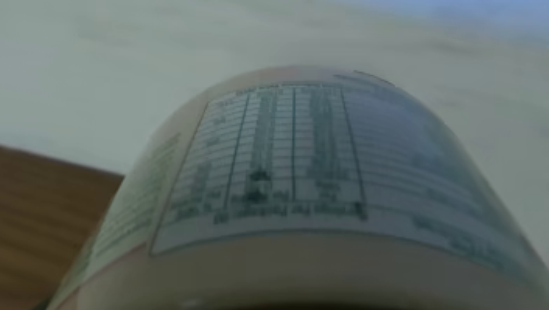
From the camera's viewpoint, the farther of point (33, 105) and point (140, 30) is point (33, 105).
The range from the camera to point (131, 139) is 22.9 cm.
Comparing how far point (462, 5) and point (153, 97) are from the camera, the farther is point (153, 97).
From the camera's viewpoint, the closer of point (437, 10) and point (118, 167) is point (437, 10).
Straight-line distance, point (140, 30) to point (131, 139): 5.9 cm.
